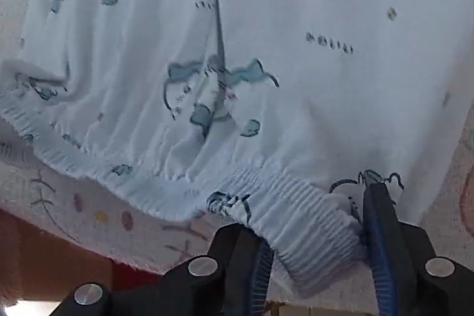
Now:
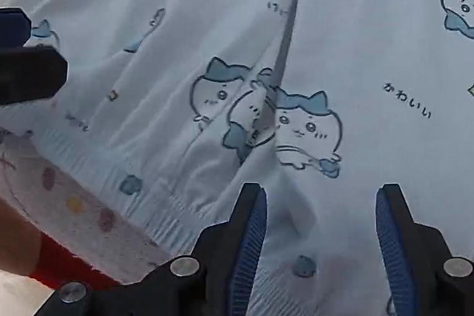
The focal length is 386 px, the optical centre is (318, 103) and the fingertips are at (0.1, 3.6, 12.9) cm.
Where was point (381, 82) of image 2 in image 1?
[302, 34]
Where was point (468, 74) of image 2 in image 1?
[384, 0]
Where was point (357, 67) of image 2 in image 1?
[279, 29]
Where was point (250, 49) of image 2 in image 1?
[195, 46]
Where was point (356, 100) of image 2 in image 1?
[285, 57]
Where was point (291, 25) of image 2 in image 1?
[218, 14]
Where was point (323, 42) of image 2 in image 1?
[244, 19]
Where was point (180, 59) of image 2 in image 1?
[144, 72]
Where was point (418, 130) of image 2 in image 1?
[344, 67]
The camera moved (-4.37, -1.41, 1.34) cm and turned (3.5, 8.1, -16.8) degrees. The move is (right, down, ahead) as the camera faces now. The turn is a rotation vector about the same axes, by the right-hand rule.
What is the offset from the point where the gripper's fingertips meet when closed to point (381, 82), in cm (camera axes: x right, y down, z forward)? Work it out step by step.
Match in image 1: (302, 34)
Lens distortion: small
With the camera's turn undone = (302, 34) rotated by (-3.5, -8.1, 16.8) degrees = (265, 47)
Disparity in x = 265 - 381 = -116 px
Pixels from centre = 265 - 318 = -53 px
Depth = (focal length * move right - pixels from centre * move ahead) / disparity = (386 * (-4.37) - (-53) * 1.34) / (-116) = (-1686.82 - (-71.02)) / (-116) = -1615.8 / (-116) = 13.9 cm
Right of the camera = (x - centre x) * depth / focal length = (381 - 318) * 13.9 / 386 = 2.3 cm
Down from the camera = (y - centre y) * depth / focal length = (82 - 103) * 13.9 / 386 = -0.8 cm
Offset = (right, down, depth) - fingertips = (2.3, -0.8, 13.9) - (0.1, 3.6, 12.9) = (2.2, -4.4, 1.0) cm
If I closed now, would that point be between the fingertips? no
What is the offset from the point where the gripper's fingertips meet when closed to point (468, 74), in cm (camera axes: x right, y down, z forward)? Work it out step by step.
Match in image 1: (384, 0)
Lens distortion: small
With the camera's turn undone = (384, 0) rotated by (-3.5, -8.1, 16.8) degrees = (352, 41)
Disparity in x = 352 - 468 = -116 px
Pixels from centre = 352 - 318 = 34 px
Depth = (focal length * move right - pixels from centre * move ahead) / disparity = (386 * (-4.37) - 34 * 1.34) / (-116) = (-1686.82 - 45.56) / (-116) = -1732.38 / (-116) = 14.9 cm
Right of the camera ≈ 6.2 cm
Down from the camera ≈ -1.2 cm
Offset = (right, down, depth) - fingertips = (6.2, -1.2, 14.9) - (0.1, 3.6, 12.9) = (6.1, -4.8, 2.0) cm
If I closed now, would that point be between the fingertips? no
